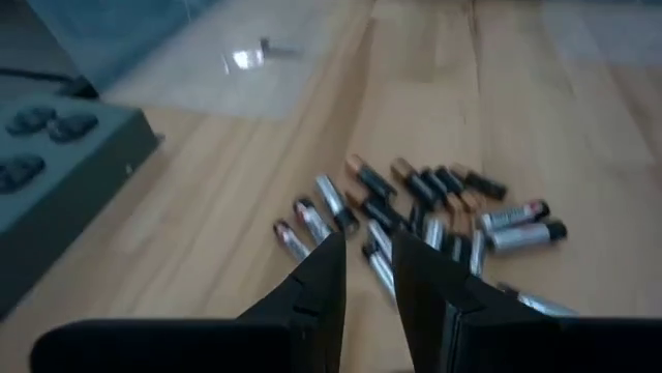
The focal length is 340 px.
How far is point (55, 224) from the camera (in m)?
0.21
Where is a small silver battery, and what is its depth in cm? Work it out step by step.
Location: (522, 213)
Endpoints: (479, 225), (547, 207)
Span in the image = √((547 - 479)² + (225 - 207)²) = 70 px
Actual span ≈ 4.9 cm
Depth = focal length × actual span / span in the image = 340 × 4.9 / 70 = 23.8 cm
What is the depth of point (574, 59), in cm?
37.5
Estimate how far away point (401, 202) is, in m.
0.24
